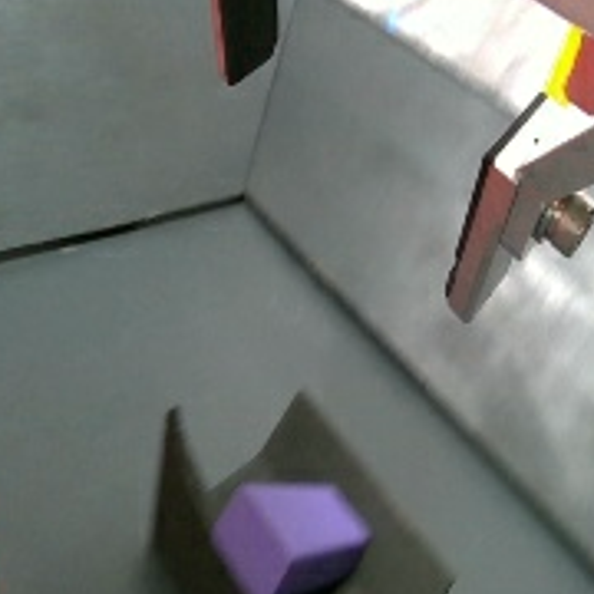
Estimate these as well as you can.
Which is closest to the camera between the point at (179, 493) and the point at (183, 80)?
point at (179, 493)

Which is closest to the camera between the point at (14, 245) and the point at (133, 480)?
point at (133, 480)

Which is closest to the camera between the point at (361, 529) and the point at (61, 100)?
point at (361, 529)

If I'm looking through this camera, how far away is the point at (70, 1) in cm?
41.8

